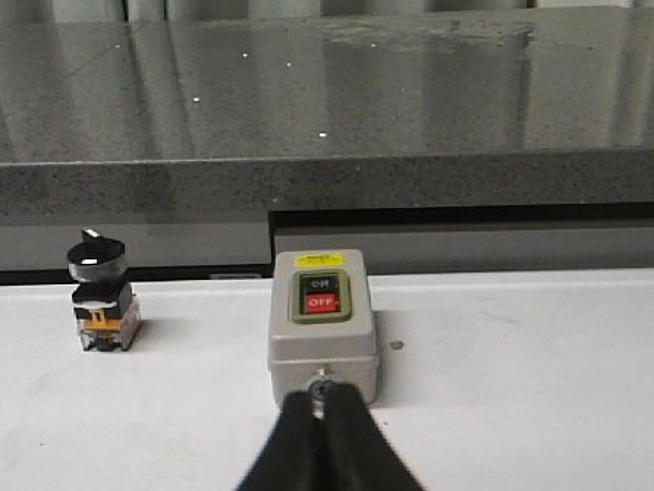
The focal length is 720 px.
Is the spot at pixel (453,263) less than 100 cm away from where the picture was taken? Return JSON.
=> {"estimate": true}
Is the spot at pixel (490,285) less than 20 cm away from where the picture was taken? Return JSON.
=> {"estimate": false}
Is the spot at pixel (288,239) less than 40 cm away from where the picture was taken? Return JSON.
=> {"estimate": false}
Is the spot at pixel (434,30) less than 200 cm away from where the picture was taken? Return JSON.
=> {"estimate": true}
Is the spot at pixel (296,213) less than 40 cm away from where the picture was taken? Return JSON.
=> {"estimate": false}
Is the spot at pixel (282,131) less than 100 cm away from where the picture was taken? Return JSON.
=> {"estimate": true}
